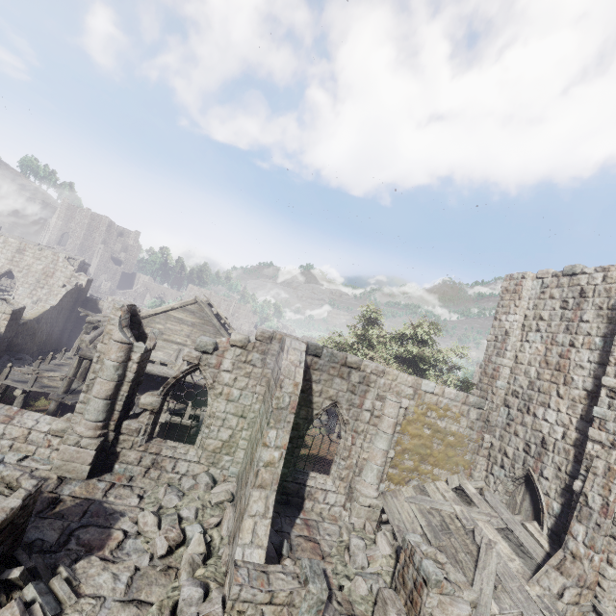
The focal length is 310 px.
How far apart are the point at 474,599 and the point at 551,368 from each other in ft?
27.4

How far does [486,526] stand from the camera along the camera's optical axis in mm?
10672

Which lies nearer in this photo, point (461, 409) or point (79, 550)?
point (79, 550)

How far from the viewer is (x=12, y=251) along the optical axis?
2919 centimetres

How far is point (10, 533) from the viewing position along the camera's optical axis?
580cm

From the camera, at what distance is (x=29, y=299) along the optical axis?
29562 mm

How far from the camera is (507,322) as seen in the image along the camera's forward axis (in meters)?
13.8

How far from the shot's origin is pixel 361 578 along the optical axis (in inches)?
335

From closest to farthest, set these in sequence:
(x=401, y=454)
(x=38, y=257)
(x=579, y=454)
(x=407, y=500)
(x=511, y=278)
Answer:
(x=579, y=454), (x=407, y=500), (x=401, y=454), (x=511, y=278), (x=38, y=257)

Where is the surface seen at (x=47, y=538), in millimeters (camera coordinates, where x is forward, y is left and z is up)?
(7215, 6099, -5400)

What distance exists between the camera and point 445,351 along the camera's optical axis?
20.8m

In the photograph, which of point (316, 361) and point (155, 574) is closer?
point (155, 574)

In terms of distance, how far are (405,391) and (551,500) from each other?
18.5 feet

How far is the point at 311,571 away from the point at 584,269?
13619mm

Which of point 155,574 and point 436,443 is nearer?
point 155,574

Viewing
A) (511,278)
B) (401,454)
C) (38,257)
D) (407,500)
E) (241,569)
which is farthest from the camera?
(38,257)

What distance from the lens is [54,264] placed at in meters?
30.1

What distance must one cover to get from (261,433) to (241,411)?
8.14 ft

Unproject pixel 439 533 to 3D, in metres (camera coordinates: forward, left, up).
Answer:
(10.26, -4.38, -7.52)

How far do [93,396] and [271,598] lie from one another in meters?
7.57

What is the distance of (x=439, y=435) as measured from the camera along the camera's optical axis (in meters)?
12.9

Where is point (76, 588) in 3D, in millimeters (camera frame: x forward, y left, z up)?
(6340, 4765, -5775)

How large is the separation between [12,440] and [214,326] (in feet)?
34.8
